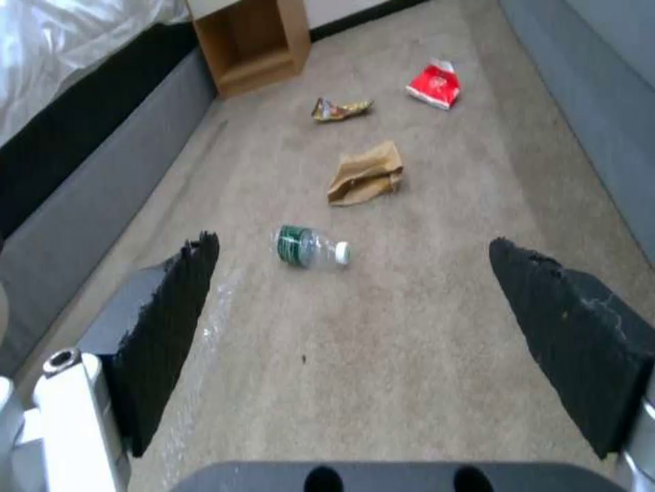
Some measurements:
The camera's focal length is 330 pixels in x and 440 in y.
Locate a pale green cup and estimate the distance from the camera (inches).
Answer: no pale green cup in view
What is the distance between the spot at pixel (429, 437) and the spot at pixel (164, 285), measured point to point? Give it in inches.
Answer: ~17 inches
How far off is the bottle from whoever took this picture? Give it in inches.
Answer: ~26 inches
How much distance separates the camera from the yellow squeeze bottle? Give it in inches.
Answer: no yellow squeeze bottle in view
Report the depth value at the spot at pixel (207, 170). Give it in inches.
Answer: ~45 inches
